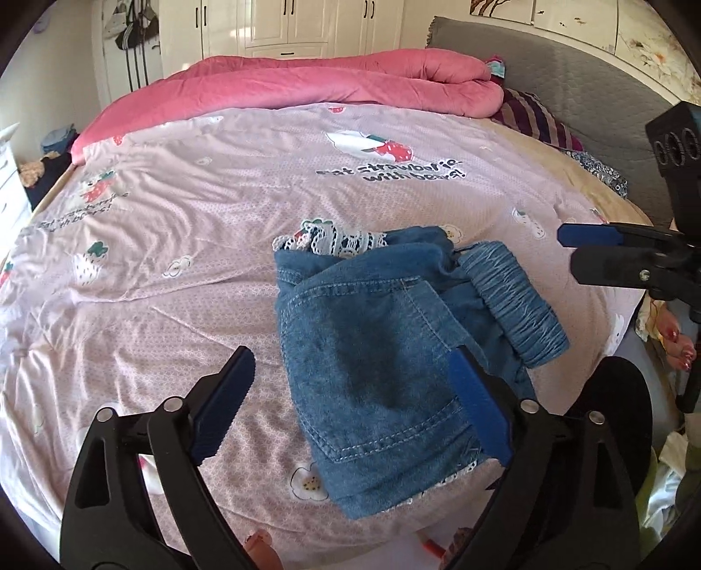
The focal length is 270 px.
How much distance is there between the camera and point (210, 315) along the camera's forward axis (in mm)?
208

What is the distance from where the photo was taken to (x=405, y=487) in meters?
0.11

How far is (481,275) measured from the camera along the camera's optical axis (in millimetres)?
155

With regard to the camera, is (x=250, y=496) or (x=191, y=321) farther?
(x=191, y=321)

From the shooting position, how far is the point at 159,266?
24.2 centimetres

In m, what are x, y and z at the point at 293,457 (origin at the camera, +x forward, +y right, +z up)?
(0.144, -0.036, -0.115)

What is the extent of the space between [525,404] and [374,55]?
1373 millimetres

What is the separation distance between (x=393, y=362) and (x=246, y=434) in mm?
110

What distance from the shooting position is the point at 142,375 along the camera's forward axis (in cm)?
16.1

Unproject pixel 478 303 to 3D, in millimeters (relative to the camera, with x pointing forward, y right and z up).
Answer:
(152, 79, -15)

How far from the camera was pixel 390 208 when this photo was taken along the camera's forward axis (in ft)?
1.07

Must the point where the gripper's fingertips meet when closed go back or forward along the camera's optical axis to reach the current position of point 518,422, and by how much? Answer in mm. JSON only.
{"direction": "back", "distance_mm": 68}

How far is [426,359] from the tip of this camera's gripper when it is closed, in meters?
0.04

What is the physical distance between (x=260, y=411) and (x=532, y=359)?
17.9 cm

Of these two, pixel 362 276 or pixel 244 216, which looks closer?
pixel 362 276

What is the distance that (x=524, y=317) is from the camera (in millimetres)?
133

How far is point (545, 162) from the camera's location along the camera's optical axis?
1.922 feet

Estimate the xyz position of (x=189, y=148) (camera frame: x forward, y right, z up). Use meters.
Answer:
(0.421, -0.318, 0.259)

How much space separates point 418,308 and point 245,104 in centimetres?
69.6

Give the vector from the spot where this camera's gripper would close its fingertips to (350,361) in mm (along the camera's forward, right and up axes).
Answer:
(8, 1, -9)

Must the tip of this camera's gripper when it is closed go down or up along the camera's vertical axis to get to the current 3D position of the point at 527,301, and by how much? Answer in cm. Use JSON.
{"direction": "up", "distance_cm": 2.2}

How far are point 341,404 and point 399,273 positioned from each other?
0.09 m

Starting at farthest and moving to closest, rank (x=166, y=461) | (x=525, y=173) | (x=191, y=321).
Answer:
(x=525, y=173)
(x=191, y=321)
(x=166, y=461)

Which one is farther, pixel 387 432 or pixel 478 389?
pixel 387 432

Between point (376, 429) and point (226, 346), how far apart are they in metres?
0.13

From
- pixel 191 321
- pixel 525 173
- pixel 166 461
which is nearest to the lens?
pixel 166 461

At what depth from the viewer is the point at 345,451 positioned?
4.69 inches
